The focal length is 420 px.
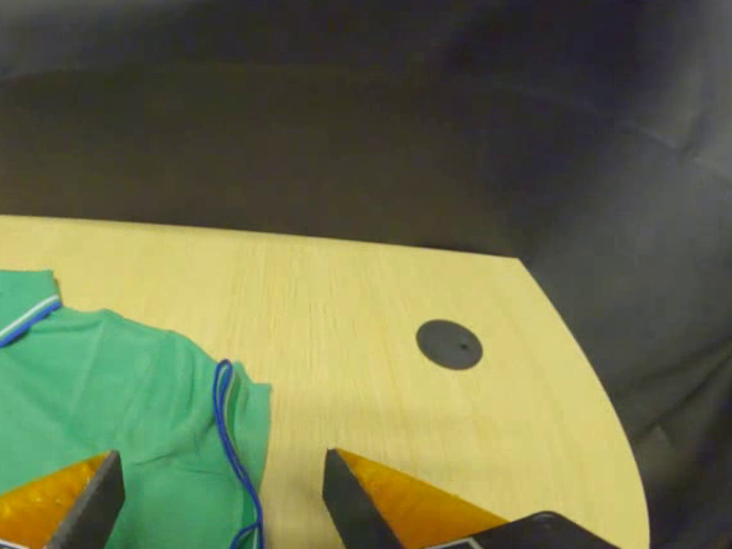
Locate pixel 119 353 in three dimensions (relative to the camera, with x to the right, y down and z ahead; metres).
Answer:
(-0.151, 0.058, 0.218)

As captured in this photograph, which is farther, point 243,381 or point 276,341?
point 276,341

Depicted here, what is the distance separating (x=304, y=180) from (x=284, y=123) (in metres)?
0.064

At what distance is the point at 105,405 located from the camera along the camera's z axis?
18.5 centimetres

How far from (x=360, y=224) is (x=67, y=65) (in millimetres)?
306

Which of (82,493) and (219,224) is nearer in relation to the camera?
(82,493)

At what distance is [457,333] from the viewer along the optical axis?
0.320 m

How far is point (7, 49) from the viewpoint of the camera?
0.182m

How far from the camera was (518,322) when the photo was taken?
0.351 m

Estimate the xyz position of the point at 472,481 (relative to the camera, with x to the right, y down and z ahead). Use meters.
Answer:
(0.072, 0.131, 0.205)

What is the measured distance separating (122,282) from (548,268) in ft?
1.423

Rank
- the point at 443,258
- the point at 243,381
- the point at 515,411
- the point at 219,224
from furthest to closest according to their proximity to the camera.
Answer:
1. the point at 443,258
2. the point at 219,224
3. the point at 515,411
4. the point at 243,381

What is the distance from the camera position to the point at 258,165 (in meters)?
0.323

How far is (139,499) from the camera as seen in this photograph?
14.6 cm

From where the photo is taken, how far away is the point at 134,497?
0.146 m

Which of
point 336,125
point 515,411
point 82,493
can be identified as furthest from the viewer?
point 336,125

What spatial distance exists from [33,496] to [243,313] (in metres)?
0.216

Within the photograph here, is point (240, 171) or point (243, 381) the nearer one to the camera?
point (243, 381)

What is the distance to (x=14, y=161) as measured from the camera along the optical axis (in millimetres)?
264

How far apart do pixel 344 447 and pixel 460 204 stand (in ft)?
0.888

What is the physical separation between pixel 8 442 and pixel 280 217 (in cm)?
30.7

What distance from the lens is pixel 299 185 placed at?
34.6 cm

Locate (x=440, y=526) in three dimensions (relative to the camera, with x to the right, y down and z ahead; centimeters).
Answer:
(2.8, 7.7, 9.3)
